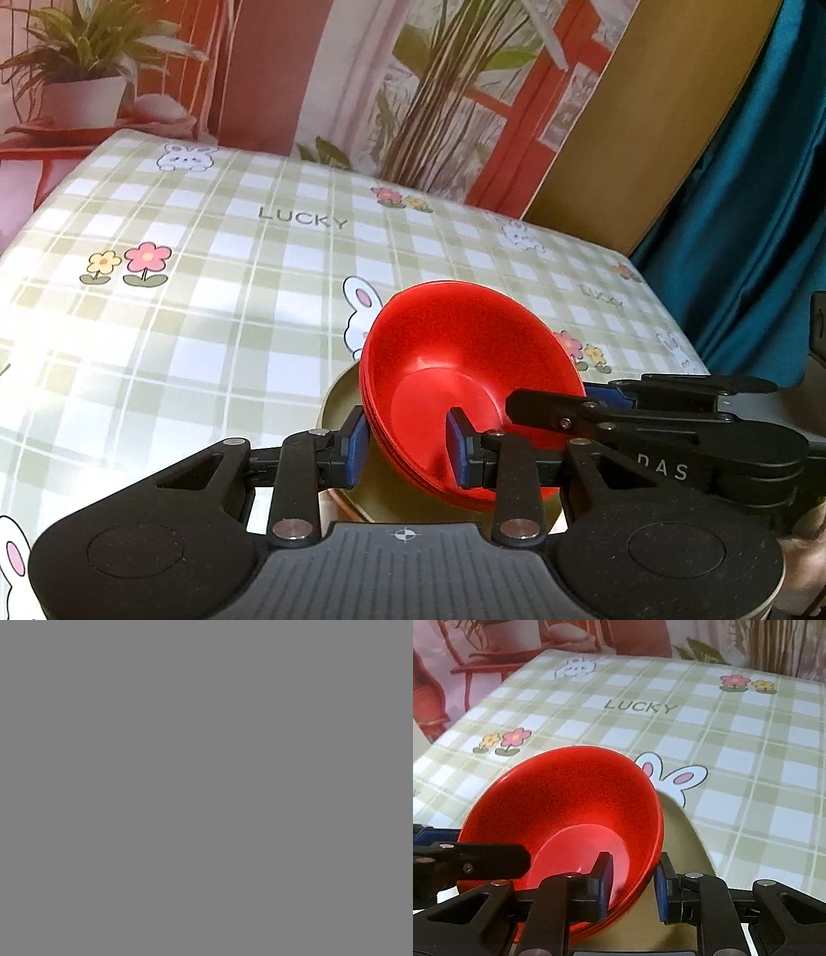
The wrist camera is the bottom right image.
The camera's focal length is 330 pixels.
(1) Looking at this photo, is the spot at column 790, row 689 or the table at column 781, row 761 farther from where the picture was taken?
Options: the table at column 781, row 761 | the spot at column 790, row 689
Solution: the spot at column 790, row 689
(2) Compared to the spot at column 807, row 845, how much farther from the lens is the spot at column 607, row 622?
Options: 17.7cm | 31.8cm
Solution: 31.8cm
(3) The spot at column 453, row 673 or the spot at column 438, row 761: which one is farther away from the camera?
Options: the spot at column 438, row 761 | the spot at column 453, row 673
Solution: the spot at column 453, row 673
